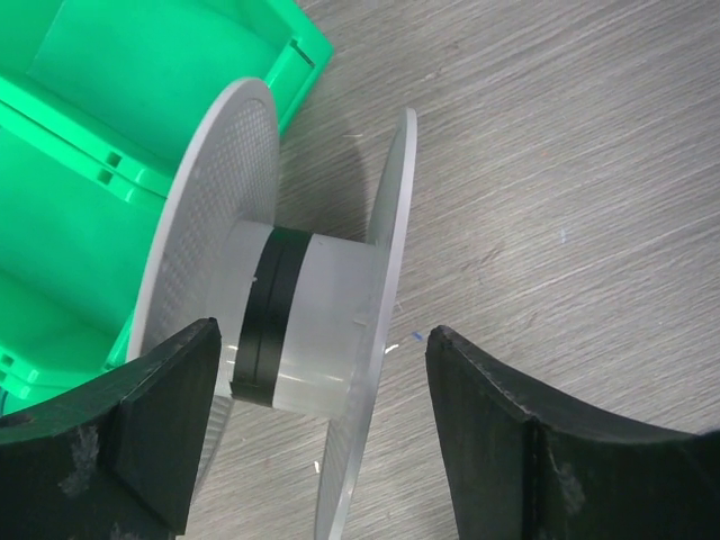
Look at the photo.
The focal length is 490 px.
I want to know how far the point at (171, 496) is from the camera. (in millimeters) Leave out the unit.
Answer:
105
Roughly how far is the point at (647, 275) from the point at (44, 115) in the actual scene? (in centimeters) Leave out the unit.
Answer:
36.6
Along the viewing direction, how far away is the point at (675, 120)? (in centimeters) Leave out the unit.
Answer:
31.8
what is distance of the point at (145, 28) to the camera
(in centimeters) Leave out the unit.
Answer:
30.3
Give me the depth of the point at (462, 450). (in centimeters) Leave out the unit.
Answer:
11.1
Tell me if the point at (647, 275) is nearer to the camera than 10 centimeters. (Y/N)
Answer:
N
